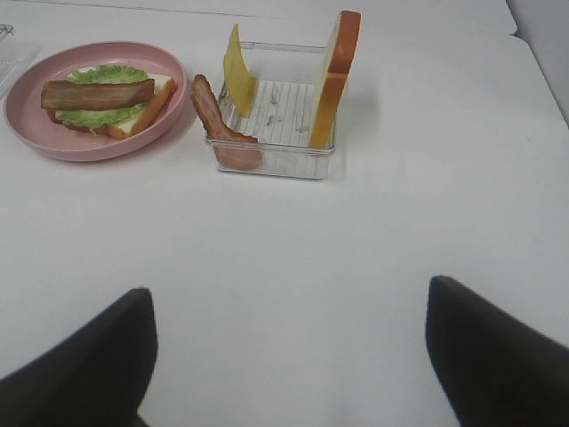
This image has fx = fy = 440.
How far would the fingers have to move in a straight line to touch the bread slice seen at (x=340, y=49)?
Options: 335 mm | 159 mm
335 mm

